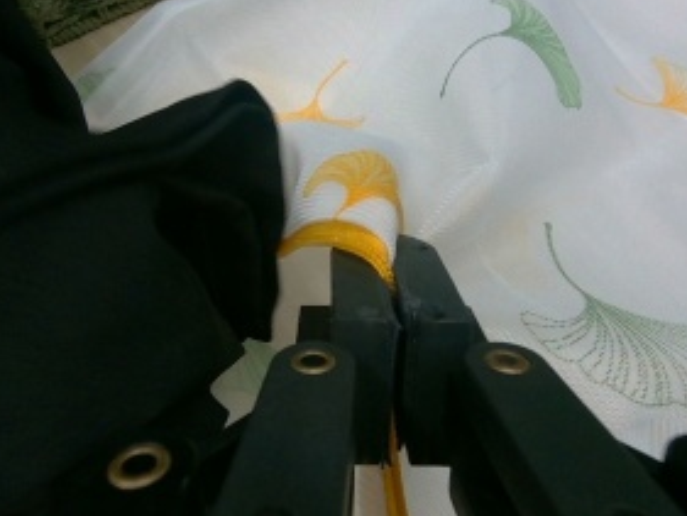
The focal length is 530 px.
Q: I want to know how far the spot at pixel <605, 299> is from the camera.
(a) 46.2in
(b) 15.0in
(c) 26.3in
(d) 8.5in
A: (d)
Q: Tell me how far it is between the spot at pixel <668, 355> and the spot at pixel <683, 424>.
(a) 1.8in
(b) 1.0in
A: (b)
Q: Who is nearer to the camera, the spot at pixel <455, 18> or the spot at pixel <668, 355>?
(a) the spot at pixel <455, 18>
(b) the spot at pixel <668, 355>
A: (b)
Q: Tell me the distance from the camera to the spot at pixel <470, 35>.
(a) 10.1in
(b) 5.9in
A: (a)
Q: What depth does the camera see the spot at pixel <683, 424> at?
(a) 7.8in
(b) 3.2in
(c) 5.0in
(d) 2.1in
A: (a)
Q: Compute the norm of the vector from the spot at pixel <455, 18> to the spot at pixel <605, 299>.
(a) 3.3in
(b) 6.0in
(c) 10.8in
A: (b)
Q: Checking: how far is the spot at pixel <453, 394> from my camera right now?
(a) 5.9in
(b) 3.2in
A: (b)
